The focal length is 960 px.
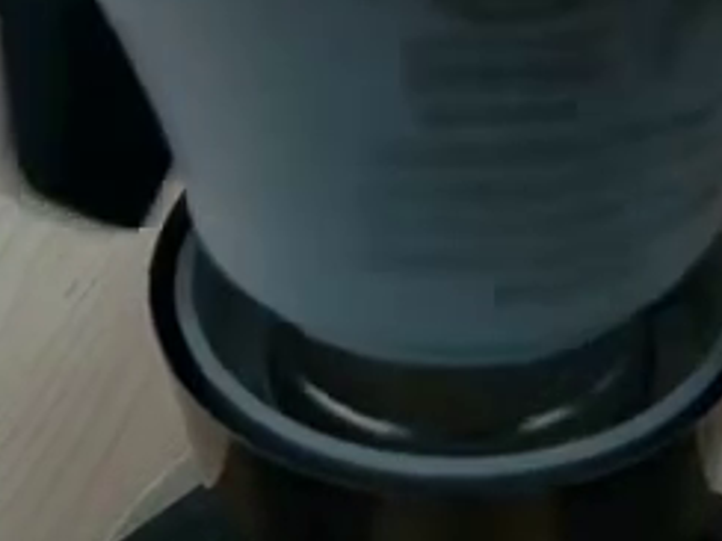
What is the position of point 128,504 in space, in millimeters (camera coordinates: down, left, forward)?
(36, 36, 146)

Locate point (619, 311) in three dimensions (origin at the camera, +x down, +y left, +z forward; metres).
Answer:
(0.003, -0.018, 0.066)

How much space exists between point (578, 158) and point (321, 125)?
1.5 centimetres

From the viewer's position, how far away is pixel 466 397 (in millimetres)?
65

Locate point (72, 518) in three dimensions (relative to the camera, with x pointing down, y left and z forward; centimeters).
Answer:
(3.8, 4.4, 14.5)

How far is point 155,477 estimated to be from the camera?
0.489 ft

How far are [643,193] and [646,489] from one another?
0.020 meters

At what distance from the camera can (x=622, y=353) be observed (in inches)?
2.66

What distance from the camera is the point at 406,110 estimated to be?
54mm

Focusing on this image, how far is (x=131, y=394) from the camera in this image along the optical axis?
163 mm

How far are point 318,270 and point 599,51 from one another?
2.3 cm

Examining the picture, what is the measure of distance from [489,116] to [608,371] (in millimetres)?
23

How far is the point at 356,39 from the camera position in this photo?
0.167 ft

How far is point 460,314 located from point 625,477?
1.5 centimetres

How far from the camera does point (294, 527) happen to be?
0.068m

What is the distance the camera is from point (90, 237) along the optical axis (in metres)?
0.196

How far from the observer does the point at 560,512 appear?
62 millimetres
